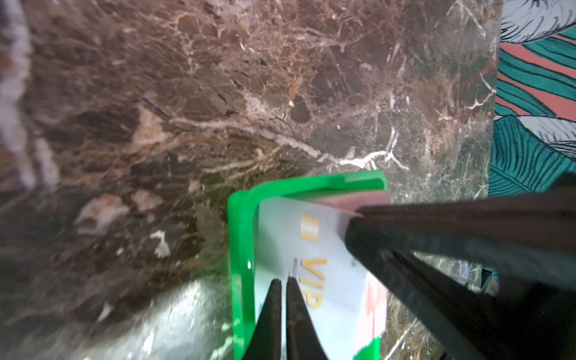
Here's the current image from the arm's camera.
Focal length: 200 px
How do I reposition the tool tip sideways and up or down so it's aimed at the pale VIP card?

Right: 0.4 in, up: 0.5 in.

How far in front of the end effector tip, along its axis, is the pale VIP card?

0.4 in.

